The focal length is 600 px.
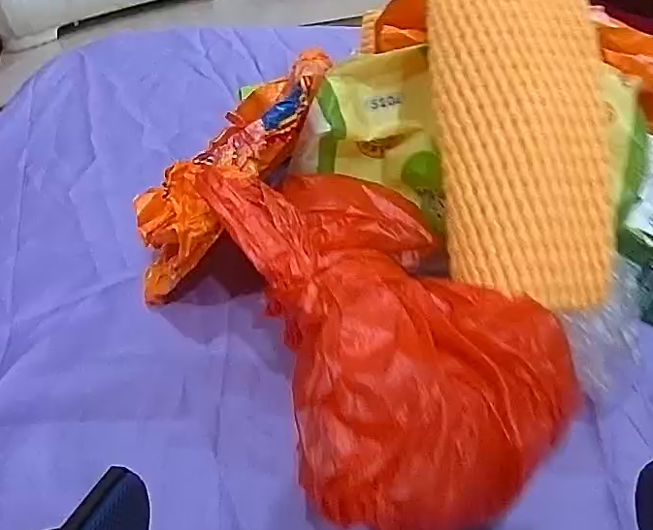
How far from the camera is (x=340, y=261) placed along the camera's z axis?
18.9 centimetres

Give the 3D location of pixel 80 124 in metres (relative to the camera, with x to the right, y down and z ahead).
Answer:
(-0.177, -0.100, 0.393)

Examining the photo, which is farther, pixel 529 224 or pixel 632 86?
pixel 632 86

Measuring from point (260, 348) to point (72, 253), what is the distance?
12.3 cm

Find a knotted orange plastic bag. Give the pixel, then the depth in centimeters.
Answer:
(413, 379), 16.0 centimeters

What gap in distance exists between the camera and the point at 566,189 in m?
0.189

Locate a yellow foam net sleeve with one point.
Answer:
(521, 127)

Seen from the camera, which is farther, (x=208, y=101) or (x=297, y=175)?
(x=208, y=101)

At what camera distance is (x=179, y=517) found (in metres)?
0.188

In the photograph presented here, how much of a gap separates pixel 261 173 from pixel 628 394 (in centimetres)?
17.3

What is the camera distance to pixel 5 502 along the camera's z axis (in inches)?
7.50

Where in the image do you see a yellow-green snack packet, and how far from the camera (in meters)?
[375,127], 0.239 meters

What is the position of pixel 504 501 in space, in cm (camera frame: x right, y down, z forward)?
(5.4, 7.3, 16.7)

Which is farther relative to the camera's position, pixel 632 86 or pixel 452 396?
pixel 632 86

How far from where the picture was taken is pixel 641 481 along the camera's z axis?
0.322 feet

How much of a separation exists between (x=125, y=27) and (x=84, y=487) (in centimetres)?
57.9

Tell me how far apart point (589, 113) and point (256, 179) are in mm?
123

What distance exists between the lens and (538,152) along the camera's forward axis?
19.1cm

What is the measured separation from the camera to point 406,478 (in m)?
0.153

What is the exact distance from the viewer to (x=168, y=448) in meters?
0.208
